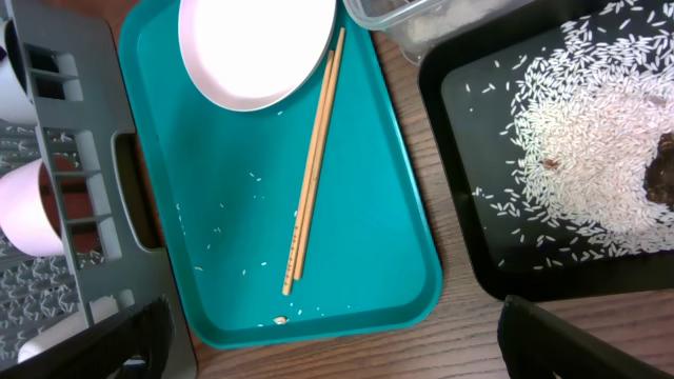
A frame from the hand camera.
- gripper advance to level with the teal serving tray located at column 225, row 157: 28.1 cm.
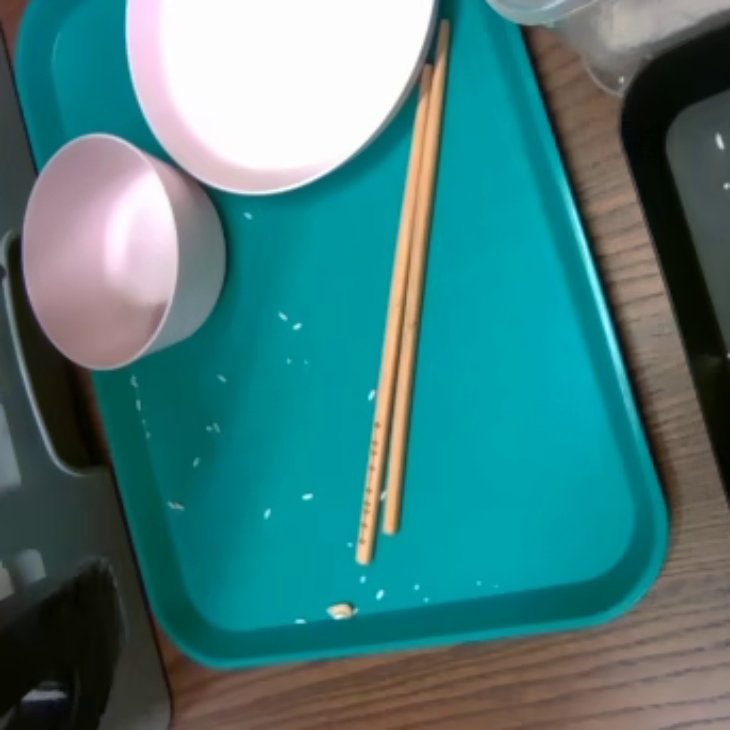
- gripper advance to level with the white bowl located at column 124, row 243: 31.0 cm.
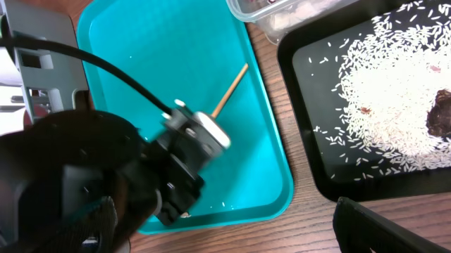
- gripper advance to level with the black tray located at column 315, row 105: 18.4 cm.
